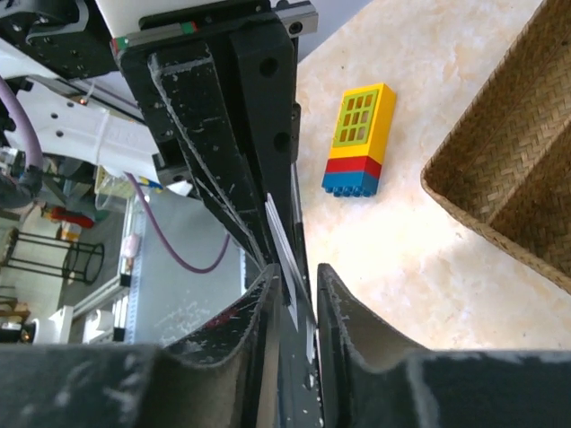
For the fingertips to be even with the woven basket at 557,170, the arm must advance 15.5 cm.
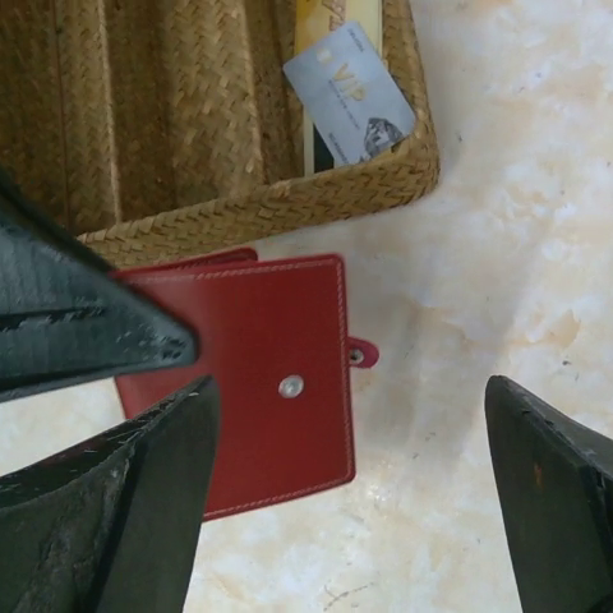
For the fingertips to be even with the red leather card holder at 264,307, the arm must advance 5.5 cm.
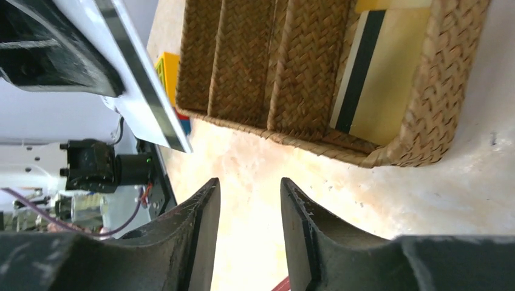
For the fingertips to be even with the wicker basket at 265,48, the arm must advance 16.0 cm.
